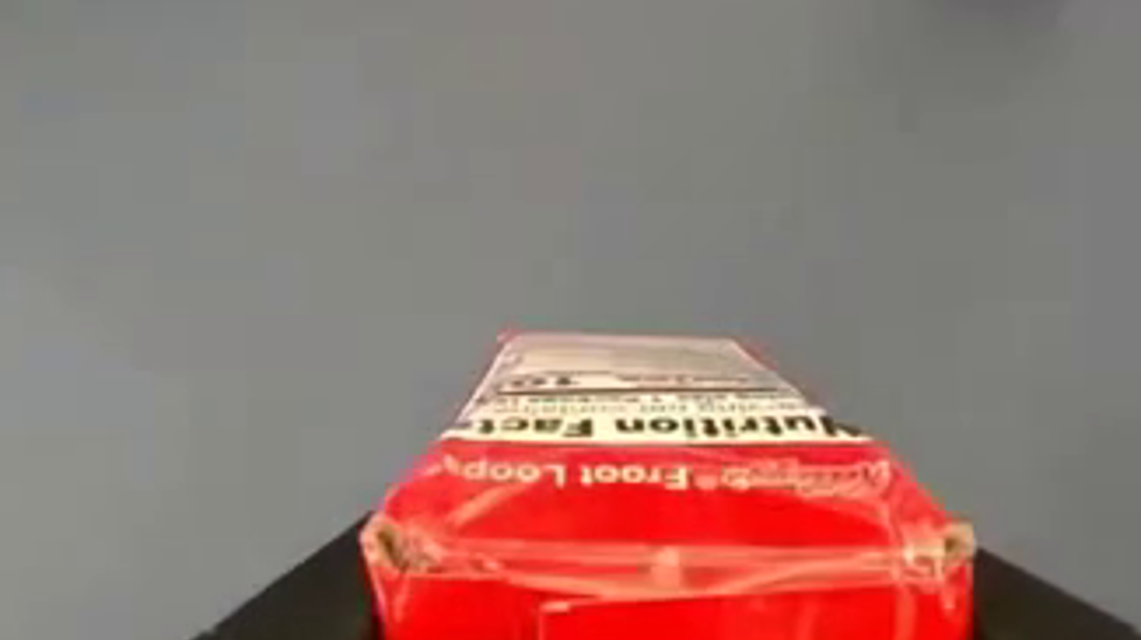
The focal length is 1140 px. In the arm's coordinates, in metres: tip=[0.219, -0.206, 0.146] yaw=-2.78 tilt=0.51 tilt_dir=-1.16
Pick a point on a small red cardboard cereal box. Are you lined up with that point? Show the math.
Small red cardboard cereal box: pixel (670, 561)
Spot straight below the gripper: (639, 537)
Offset right in the image ≈ 0.001 m
Offset up in the image ≈ -0.001 m
Image right, in the arm's axes = (cos(yaw), sin(yaw)) = (cos(-2.78), sin(-2.78)) = (-0.935, -0.354)
Image up, in the arm's axes = (-sin(yaw), cos(yaw)) = (0.354, -0.935)
Move = offset right × image right + offset up × image up = 0.001 × (-0.935, -0.354) + (-0.001) × (0.354, -0.935) = (-0.001, 0.001) m
Goal = tip + move = (0.219, -0.206) + (-0.001, 0.001) = (0.218, -0.205) m
Distance to move = √((-0.001)² + 0.001²) = 0.001 m
Lined up (within 0.02 m)? 0.001 < 0.02, so yes
